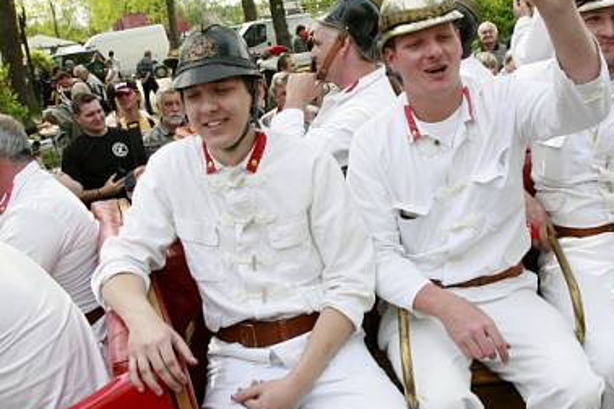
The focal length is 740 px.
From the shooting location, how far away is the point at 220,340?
238 centimetres

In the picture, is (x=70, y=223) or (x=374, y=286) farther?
(x=70, y=223)

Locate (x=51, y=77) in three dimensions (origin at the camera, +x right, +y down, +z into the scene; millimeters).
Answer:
(-8613, -4301, 25971)

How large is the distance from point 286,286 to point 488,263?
2.22 ft

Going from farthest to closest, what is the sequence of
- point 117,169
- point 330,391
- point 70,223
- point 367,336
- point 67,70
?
point 67,70 → point 117,169 → point 70,223 → point 367,336 → point 330,391

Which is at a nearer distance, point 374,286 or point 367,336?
point 374,286

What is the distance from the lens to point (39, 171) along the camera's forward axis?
11.3 ft

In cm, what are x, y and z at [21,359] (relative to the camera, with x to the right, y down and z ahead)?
(-71, 39, 190)

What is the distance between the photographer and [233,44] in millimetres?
2373

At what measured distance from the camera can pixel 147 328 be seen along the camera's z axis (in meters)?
1.86

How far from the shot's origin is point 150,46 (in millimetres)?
37967

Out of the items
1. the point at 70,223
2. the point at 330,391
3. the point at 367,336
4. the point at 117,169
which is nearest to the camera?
the point at 330,391

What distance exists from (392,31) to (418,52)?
0.11 m

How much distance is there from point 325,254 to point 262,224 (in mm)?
216

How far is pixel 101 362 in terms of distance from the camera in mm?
2139

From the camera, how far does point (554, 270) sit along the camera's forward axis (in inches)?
100

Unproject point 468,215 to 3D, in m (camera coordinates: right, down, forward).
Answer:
(0.54, 0.04, 2.40)

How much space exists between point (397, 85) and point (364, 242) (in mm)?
1707

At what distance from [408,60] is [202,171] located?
2.46 feet

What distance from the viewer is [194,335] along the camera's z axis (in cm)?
264

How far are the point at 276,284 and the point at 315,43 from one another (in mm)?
1852

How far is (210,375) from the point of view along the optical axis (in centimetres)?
232

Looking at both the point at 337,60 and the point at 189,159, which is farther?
the point at 337,60
